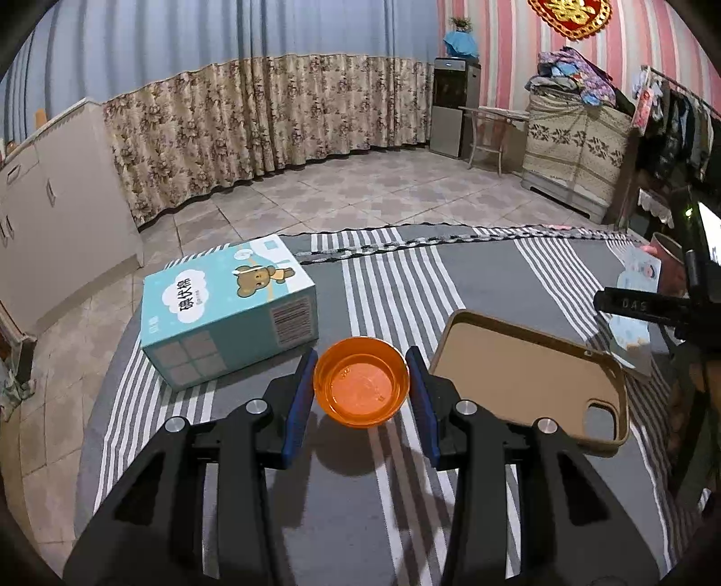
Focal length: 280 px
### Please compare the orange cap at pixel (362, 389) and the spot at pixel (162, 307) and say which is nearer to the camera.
The orange cap at pixel (362, 389).

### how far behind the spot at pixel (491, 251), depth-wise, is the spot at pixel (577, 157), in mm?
Roughly 1075 millimetres.

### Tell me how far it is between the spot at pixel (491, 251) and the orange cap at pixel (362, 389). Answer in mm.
Roughly 204 millimetres.

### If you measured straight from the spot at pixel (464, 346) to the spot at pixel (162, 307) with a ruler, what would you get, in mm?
Roughly 185 millimetres.

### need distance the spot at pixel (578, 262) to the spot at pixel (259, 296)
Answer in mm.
Roughly 308 millimetres.

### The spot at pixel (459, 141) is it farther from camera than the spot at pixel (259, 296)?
Yep.

